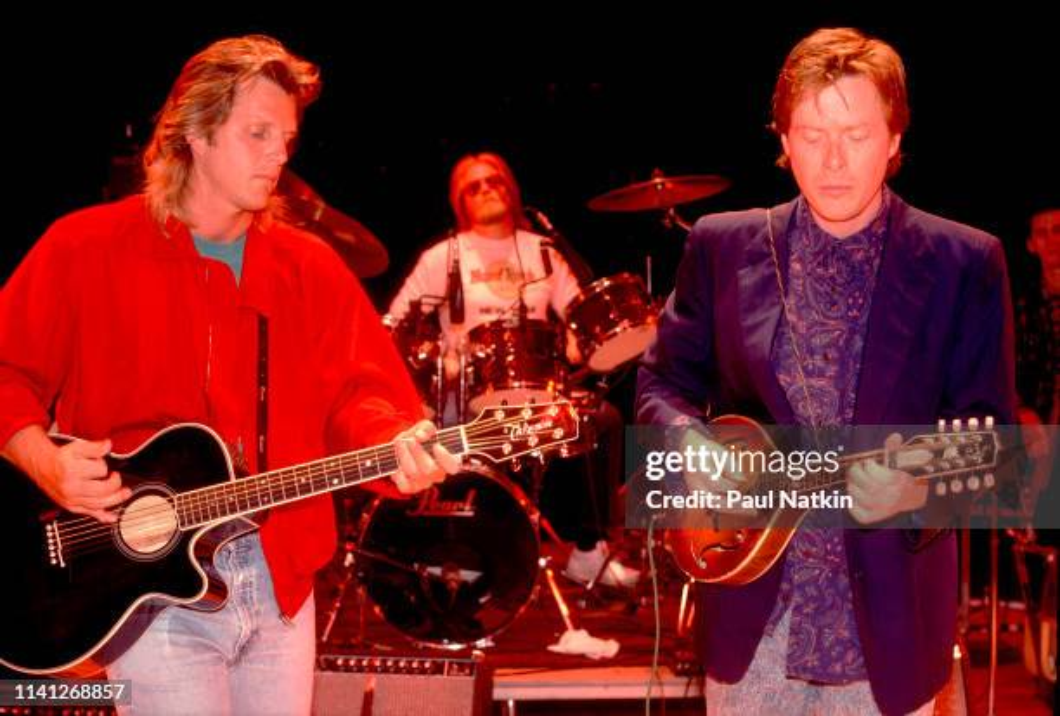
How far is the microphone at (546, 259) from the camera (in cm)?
701.2
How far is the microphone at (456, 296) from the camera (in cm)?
680.1
